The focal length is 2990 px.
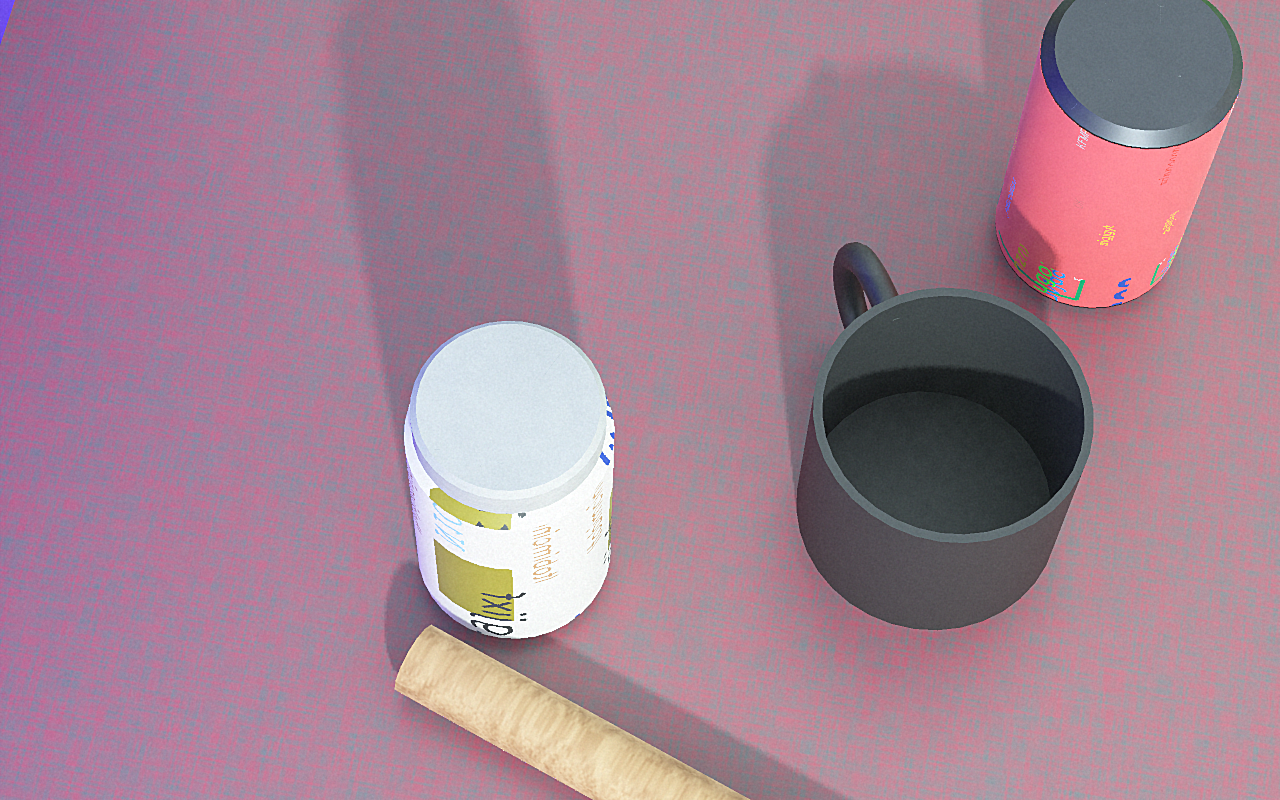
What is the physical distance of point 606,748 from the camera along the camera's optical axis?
0.965 m

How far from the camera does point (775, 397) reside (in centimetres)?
104.8

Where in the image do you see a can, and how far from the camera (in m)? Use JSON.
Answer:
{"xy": [1115, 145], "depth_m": 0.960}

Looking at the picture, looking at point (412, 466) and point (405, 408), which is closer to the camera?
point (412, 466)

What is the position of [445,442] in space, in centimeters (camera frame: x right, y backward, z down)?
(-5.9, -90.6, 1.3)

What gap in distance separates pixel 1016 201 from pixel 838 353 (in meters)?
0.107

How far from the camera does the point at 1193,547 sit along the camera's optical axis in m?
1.027

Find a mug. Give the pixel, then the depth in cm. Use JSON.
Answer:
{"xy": [938, 449], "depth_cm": 103.6}

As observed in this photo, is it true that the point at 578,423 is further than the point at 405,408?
No

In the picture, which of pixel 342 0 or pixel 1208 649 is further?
pixel 342 0

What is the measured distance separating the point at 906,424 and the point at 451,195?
0.185 metres

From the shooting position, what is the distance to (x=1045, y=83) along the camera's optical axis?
968mm

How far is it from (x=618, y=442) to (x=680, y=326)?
0.165ft

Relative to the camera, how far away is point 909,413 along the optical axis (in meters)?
1.042

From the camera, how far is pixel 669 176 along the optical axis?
1.084m

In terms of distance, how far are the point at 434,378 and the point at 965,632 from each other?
21.6cm

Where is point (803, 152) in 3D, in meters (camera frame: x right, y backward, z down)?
(0.060, -1.090, -0.090)

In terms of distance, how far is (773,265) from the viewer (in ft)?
3.510

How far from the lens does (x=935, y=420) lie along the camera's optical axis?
1041 millimetres
